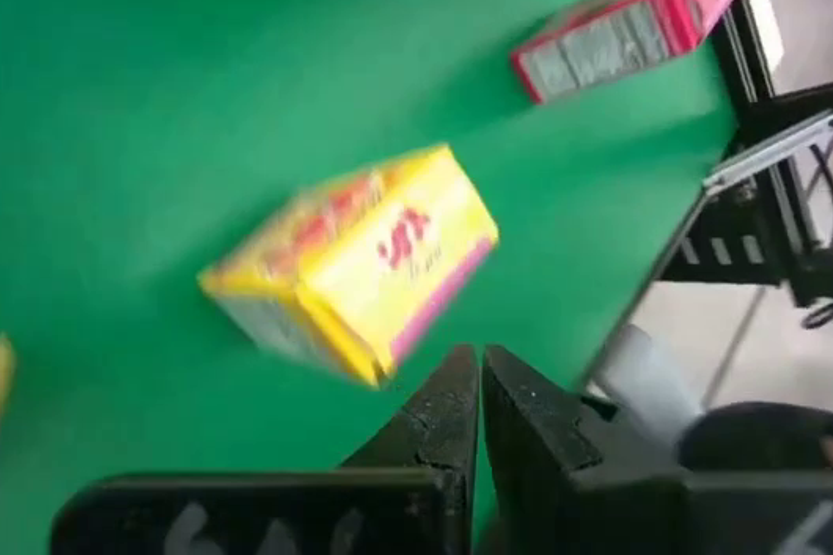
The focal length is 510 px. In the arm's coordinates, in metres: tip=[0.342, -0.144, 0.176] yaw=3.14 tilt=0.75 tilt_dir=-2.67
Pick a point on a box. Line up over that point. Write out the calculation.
Box: at (343, 277)
Going straight down, the gripper lands at: (358, 339)
Gap right in the picture ≈ -0.004 m
Gap up in the picture ≈ 0.018 m
Picture right, in the arm's axes = (cos(yaw), sin(yaw)) = (cos(3.14), sin(3.14)) = (-1.000, 0.002)
Picture up, in the arm's axes = (-sin(yaw), cos(yaw)) = (-0.002, -1.000)
Move = gap right · picture right + gap up · picture up = -0.004 · (-1.000, 0.002) + 0.018 · (-0.002, -1.000) = (0.004, -0.018) m
Goal = tip + move = (0.342, -0.144) + (0.004, -0.018) = (0.346, -0.162) m
Distance to move = √(0.004² + (-0.018)²) = 0.018 m
Lined up to begin with (within 0.02 m)? 0.018 < 0.02, so yes
